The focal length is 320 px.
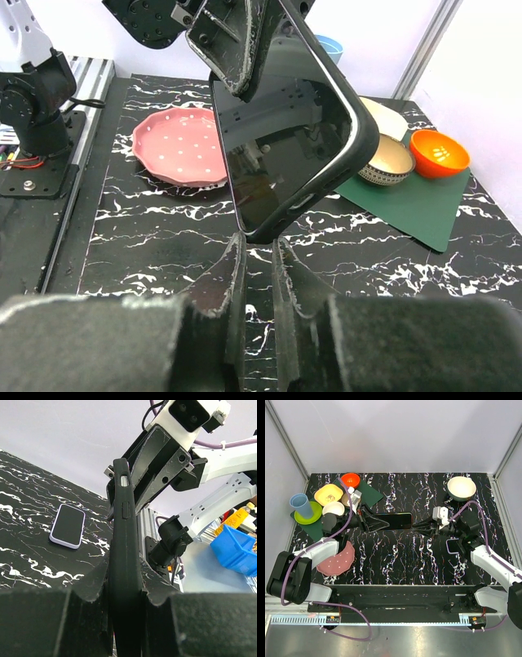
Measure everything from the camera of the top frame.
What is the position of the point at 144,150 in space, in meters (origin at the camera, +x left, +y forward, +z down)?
(0.194, 0.517, -0.079)

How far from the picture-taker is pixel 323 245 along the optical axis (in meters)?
0.467

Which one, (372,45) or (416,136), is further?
(372,45)

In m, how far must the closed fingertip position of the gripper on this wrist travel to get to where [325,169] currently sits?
0.053

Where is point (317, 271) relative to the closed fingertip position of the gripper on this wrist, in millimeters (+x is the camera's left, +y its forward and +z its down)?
(-75, 287, 79)

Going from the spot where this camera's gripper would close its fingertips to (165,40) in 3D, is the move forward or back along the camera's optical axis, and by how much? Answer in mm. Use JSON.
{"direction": "forward", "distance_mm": 160}

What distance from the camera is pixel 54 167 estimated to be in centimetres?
45.7

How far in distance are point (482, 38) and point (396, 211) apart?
422 millimetres

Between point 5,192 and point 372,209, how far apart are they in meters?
0.536

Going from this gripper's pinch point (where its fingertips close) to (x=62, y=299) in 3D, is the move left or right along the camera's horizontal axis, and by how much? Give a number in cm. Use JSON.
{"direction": "left", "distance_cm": 2.1}

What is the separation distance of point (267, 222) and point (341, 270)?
1.133 feet

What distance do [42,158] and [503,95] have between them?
0.802 meters

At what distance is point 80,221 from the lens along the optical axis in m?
0.425

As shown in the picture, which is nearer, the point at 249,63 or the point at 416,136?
the point at 249,63

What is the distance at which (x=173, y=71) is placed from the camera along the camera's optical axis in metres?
0.729

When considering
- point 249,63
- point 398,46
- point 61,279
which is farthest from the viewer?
point 398,46

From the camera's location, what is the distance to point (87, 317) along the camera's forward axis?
3.3cm

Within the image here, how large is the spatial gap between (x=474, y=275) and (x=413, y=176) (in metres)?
0.209

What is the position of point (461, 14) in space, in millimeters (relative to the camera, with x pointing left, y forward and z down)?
(-433, 694, -406)

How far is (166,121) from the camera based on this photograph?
1.889 ft

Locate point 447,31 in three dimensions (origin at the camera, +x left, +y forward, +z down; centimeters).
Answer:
(-42.3, 72.9, -38.9)

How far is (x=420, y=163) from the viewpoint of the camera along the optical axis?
592mm

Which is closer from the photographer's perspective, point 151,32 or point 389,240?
point 151,32

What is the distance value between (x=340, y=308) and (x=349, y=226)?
0.488m

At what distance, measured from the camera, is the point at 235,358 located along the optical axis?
0.243 feet

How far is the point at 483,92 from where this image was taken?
642 mm

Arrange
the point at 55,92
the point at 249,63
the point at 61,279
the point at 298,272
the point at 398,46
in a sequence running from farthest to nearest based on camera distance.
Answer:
1. the point at 398,46
2. the point at 55,92
3. the point at 61,279
4. the point at 249,63
5. the point at 298,272
